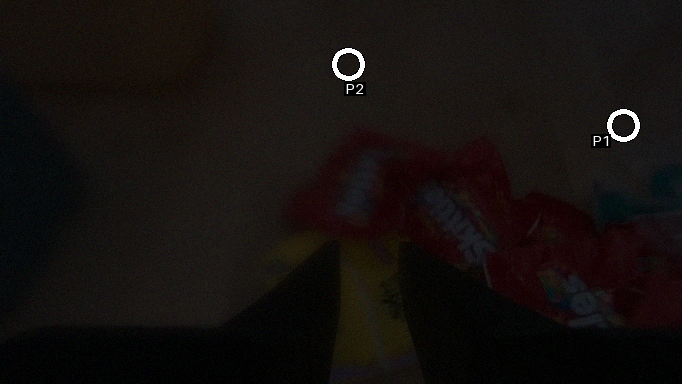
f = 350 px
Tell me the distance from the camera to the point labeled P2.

The point labeled P2 sits 27 centimeters from the camera.

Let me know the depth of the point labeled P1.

The camera depth at the point labeled P1 is 23 centimeters.

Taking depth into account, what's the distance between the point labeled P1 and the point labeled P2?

The direct distance between the point labeled P1 and the point labeled P2 works out to 20 centimeters.

